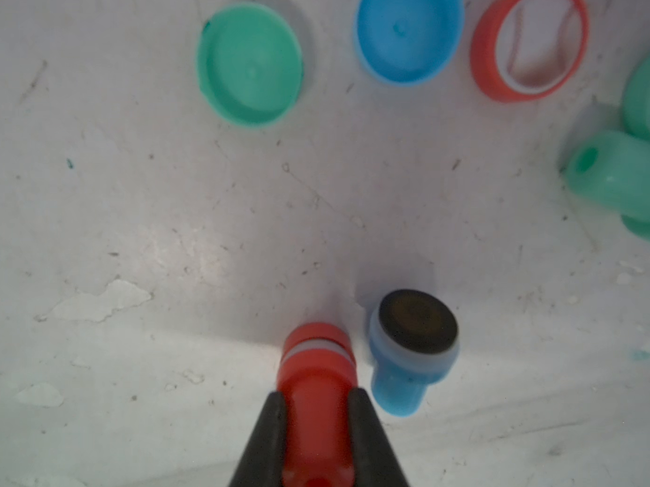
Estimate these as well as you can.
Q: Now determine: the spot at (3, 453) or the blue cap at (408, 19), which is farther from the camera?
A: the spot at (3, 453)
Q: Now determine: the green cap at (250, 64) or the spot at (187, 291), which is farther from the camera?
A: the spot at (187, 291)
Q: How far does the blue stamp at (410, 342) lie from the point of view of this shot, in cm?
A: 9.7 cm
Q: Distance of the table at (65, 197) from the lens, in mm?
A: 91 mm
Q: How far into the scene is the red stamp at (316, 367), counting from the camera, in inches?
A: 3.6 in
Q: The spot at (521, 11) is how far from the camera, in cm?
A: 7.8 cm
